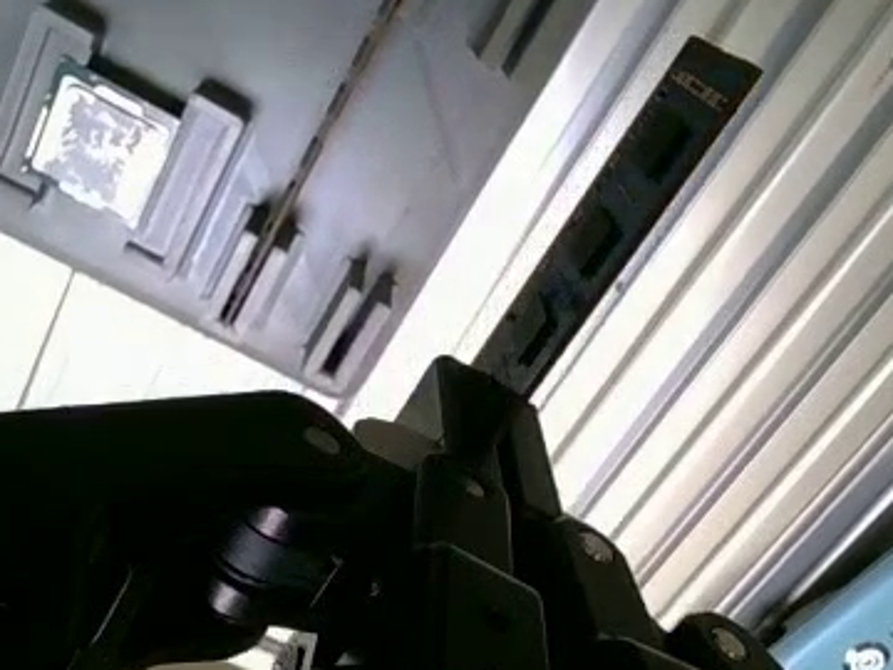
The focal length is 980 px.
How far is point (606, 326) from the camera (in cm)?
33.8
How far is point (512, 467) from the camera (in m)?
0.13
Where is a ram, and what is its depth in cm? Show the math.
Pixel: (628, 194)
Edges: (503, 380), (726, 55)
Apparent size = sqrt((726 - 503)^2 + (380 - 55)^2) = 394 px
Physical size: about 5.6 cm
Depth = focal length * physical size / apparent size = 980 * 5.6 / 394 = 13.9 cm
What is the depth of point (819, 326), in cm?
33.8
